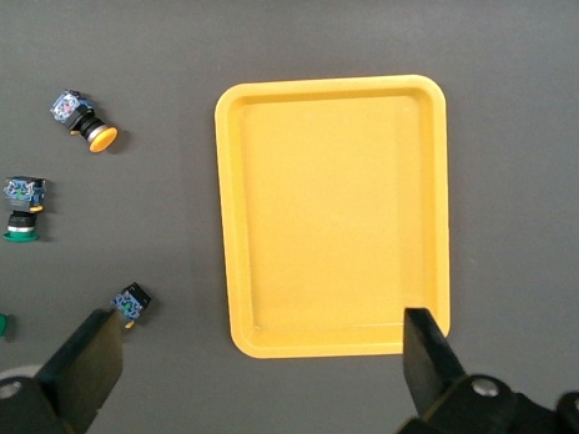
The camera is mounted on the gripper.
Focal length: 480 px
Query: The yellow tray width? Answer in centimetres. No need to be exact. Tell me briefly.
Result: The yellow tray is roughly 27 centimetres across.
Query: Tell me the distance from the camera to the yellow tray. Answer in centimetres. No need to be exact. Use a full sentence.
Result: From the lens, the yellow tray is about 60 centimetres away.
